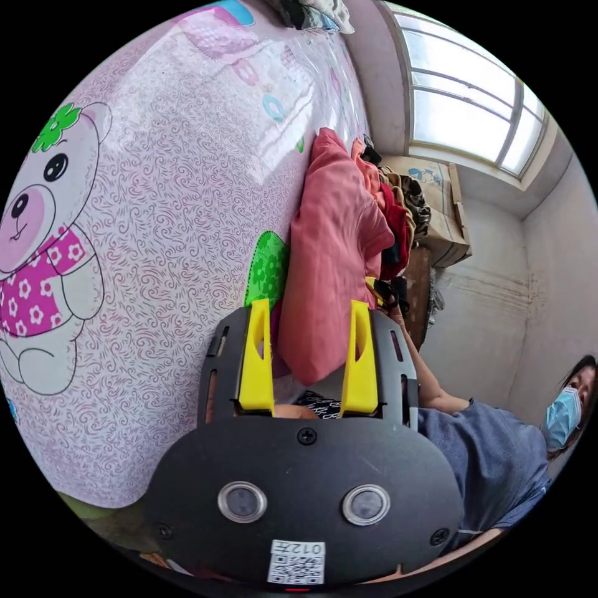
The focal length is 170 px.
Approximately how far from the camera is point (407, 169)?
136.1cm

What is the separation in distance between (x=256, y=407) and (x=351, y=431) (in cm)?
3.7

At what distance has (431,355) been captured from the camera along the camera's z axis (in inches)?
62.39

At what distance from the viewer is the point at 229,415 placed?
57 mm

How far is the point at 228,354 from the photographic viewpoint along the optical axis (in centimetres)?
8.0

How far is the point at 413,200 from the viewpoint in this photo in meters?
0.735

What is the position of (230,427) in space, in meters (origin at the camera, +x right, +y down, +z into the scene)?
(-0.024, 0.041, 0.048)

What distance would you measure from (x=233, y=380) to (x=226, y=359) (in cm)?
1.3

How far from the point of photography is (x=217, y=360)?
7.7cm

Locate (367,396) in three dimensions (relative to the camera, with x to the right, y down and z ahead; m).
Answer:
(0.027, 0.038, 0.063)

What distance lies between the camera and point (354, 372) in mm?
73

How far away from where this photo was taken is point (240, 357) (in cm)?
7.9

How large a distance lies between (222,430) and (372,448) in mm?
49

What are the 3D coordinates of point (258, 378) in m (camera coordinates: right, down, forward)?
(-0.018, 0.032, 0.071)

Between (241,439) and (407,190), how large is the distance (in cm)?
113.3

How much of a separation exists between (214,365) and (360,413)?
6.9 cm

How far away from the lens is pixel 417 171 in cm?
132.0

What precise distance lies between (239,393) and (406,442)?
6.7 centimetres
